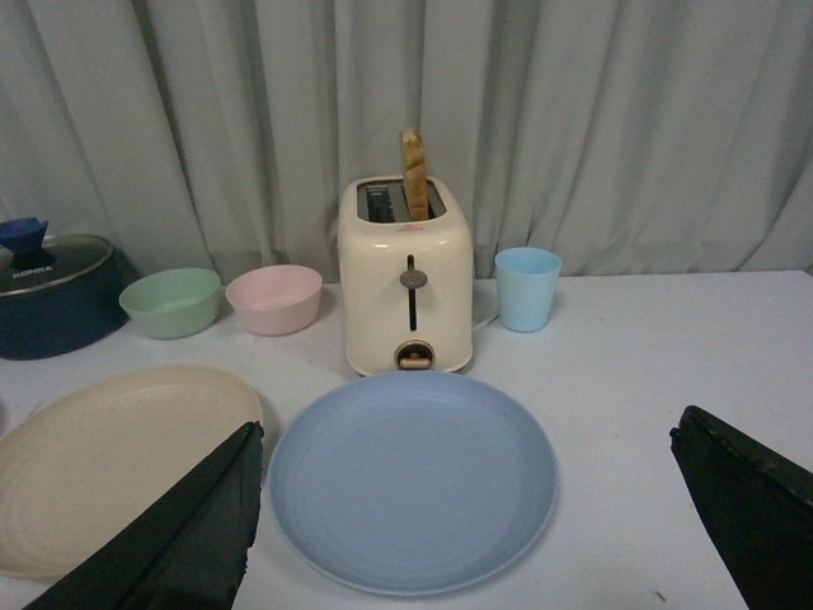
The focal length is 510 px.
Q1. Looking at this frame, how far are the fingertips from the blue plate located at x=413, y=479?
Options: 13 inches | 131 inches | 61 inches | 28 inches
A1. 13 inches

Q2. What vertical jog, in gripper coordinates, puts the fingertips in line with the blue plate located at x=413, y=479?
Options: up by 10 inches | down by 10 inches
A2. down by 10 inches

